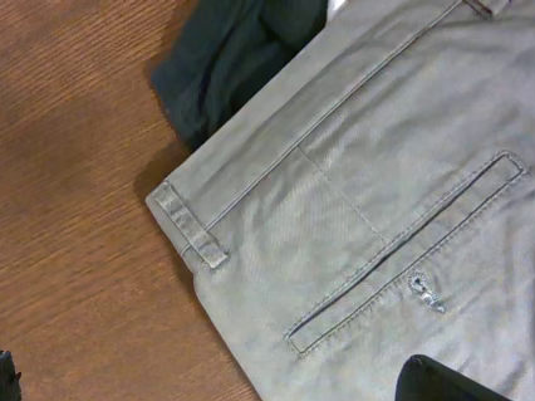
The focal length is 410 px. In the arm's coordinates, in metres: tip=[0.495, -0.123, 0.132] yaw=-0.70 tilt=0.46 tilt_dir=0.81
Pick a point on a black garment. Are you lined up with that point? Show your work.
Black garment: pixel (243, 35)
Spot straight below the gripper: (202, 297)
Offset right in the image ≈ 0.021 m
Offset up in the image ≈ 0.142 m
Image right, in the arm's axes = (cos(yaw), sin(yaw)) = (cos(-0.70), sin(-0.70)) = (0.765, -0.644)
Image up, in the arm's axes = (-sin(yaw), cos(yaw)) = (0.644, 0.765)
Move = offset right × image right + offset up × image up = 0.021 × (0.765, -0.644) + 0.142 × (0.644, 0.765) = (0.108, 0.095) m
New position = tip + move = (0.495, -0.123) + (0.108, 0.095) = (0.603, -0.028) m
Length of the move = √(0.108² + 0.095²) = 0.144 m
Lined up (within 0.02 m)? 0.144 ≥ 0.02, so no
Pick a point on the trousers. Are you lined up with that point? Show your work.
Trousers: pixel (384, 214)
Spot straight below the gripper: (202, 297)
Offset right in the image ≈ 0.090 m
Offset up in the image ≈ 0.043 m
Image right, in the arm's axes = (cos(yaw), sin(yaw)) = (cos(-0.70), sin(-0.70)) = (0.765, -0.644)
Image up, in the arm's axes = (-sin(yaw), cos(yaw)) = (0.644, 0.765)
Move = offset right × image right + offset up × image up = 0.090 × (0.765, -0.644) + 0.043 × (0.644, 0.765) = (0.097, -0.025) m
New position = tip + move = (0.495, -0.123) + (0.097, -0.025) = (0.592, -0.148) m
Length of the move = √(0.097² + (-0.025)²) = 0.100 m
Lined up (within 0.02 m)? 0.100 ≥ 0.02, so no
